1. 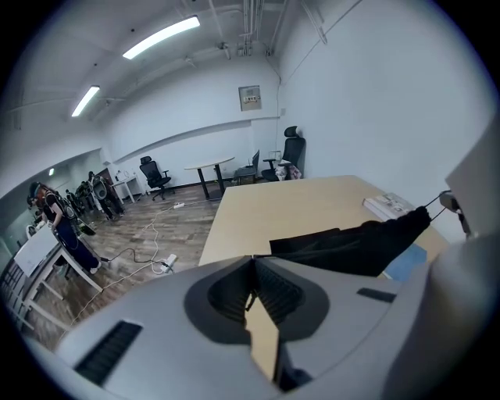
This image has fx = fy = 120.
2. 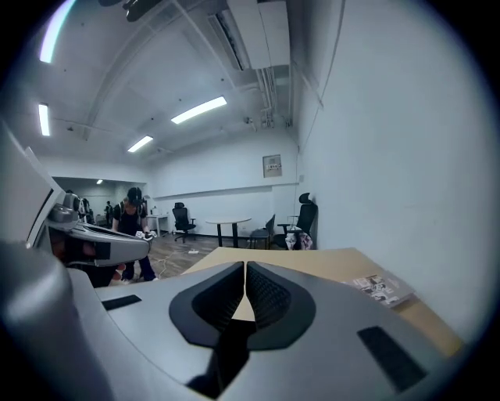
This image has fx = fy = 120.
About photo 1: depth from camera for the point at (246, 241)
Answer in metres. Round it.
From where the picture was taken, the point at (246, 241) is about 0.4 m away.
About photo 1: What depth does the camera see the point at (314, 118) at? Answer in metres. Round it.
Along the camera's viewing axis, the point at (314, 118) is 1.2 m out.
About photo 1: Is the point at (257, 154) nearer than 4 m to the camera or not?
yes
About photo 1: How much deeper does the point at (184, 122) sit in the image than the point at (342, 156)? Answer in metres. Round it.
The distance from the camera to the point at (184, 122) exceeds that to the point at (342, 156) by 1.4 m.
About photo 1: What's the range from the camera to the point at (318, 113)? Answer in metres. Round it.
The point at (318, 113) appears at a camera distance of 1.1 m.
